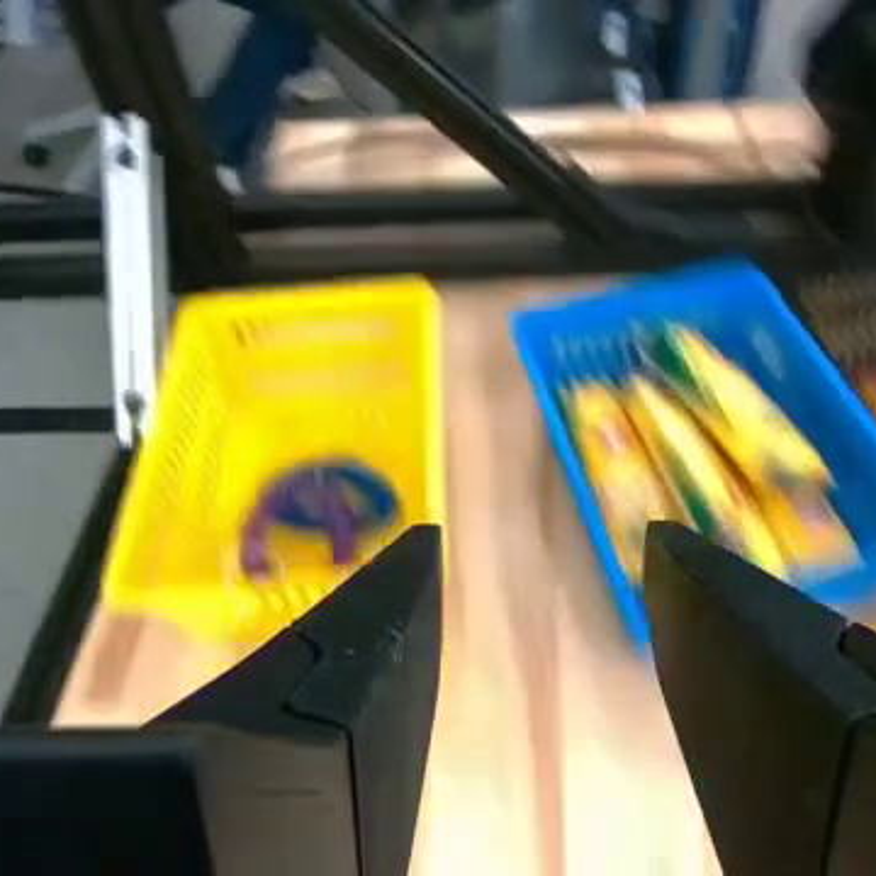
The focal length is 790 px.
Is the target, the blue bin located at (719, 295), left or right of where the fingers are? Right
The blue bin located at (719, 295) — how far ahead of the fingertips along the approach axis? About 24.5 cm
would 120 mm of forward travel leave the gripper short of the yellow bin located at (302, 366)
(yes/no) Yes
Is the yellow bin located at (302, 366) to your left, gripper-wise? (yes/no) Yes
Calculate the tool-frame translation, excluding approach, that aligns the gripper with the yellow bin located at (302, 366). 9.6 cm to the left; 4.4 cm down
